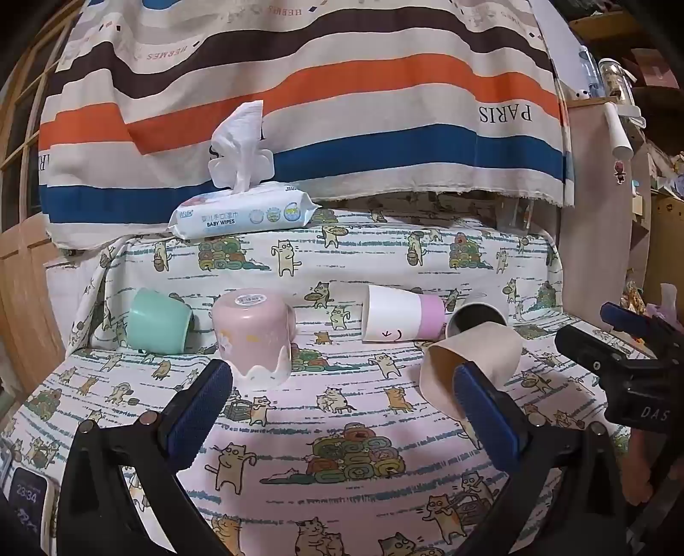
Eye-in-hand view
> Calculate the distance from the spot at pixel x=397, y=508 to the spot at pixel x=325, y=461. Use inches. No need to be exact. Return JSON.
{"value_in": 3}
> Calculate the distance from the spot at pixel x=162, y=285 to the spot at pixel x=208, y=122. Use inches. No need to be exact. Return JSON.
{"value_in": 11}
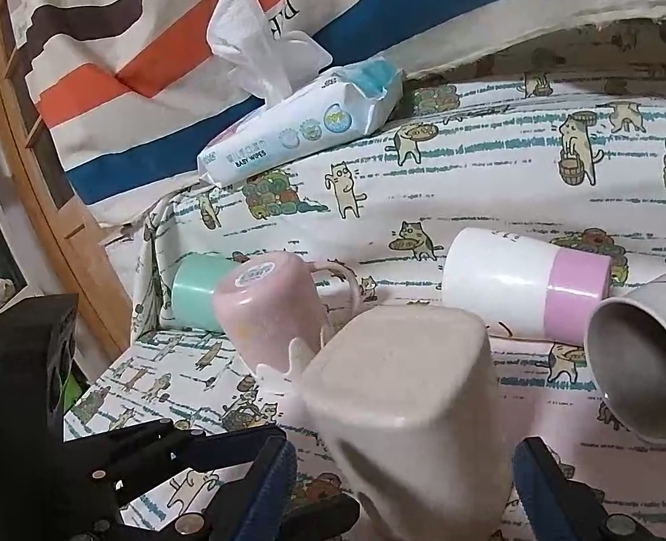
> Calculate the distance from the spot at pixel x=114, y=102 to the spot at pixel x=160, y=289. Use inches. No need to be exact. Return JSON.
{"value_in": 11}
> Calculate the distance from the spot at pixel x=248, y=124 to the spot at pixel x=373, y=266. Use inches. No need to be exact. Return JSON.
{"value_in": 8}
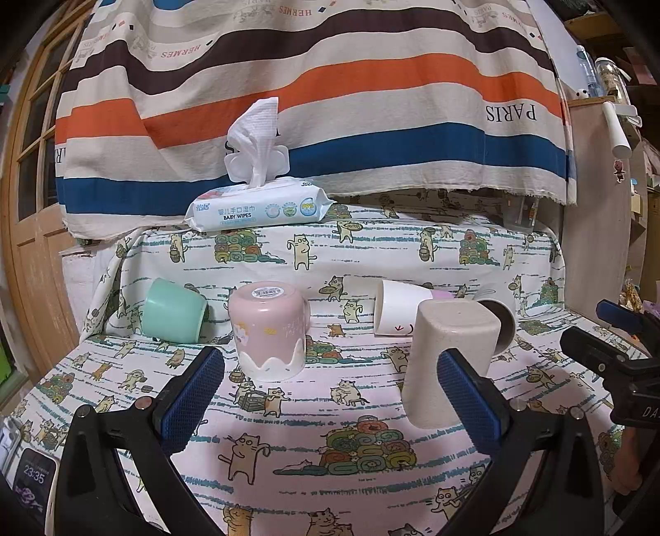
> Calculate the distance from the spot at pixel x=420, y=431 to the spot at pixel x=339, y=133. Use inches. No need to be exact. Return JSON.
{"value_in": 17}
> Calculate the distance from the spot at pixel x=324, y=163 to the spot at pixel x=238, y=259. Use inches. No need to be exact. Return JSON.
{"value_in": 9}
